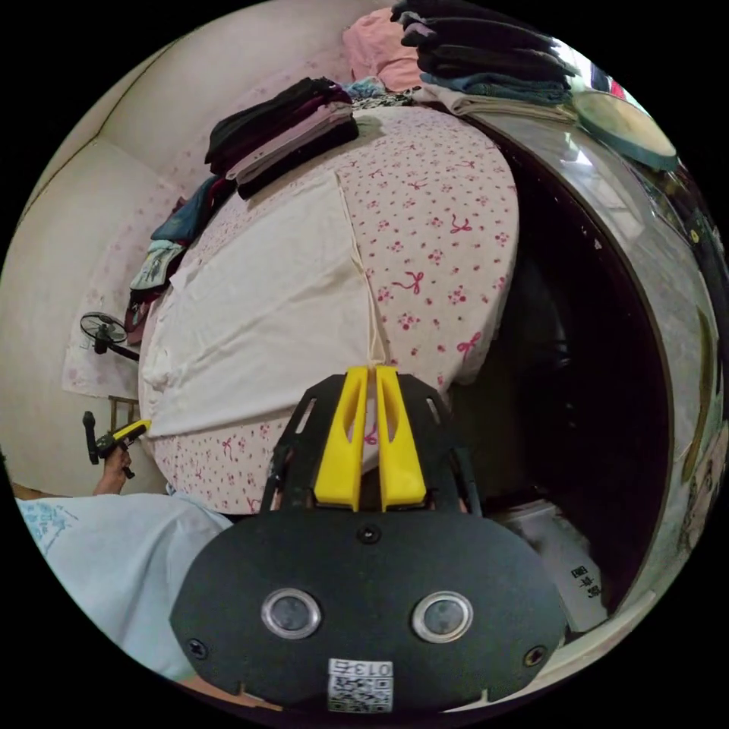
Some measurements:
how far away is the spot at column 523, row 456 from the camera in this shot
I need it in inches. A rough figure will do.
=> 26 inches
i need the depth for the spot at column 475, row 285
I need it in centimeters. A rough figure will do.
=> 17 centimeters
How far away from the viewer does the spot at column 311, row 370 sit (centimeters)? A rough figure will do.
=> 21 centimeters
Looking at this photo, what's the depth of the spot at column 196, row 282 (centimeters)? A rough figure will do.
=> 39 centimeters
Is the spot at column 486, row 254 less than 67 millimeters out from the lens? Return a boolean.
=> false
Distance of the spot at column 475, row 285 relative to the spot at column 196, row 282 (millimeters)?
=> 571 millimeters
